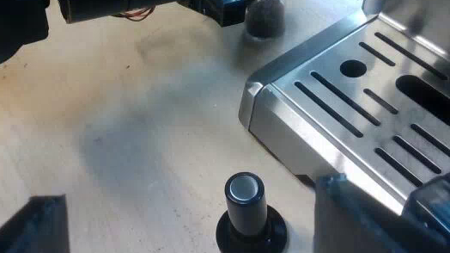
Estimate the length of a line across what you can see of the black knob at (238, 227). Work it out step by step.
True size ≈ 4.6 cm
Edges: (217, 240), (273, 209)
Apparent size = √((273 - 217)² + (240 - 209)²) = 64 px
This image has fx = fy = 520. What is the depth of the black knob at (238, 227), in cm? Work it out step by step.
Depth = focal length · true size / apparent size = 520 · 4.6 / 64 = 37.4 cm
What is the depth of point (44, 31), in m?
0.35
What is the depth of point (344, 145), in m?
0.35
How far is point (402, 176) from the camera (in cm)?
33.1
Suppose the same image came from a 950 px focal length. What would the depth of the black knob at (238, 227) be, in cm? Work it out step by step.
Depth = focal length · true size / apparent size = 950 · 4.6 / 64 = 68.3 cm
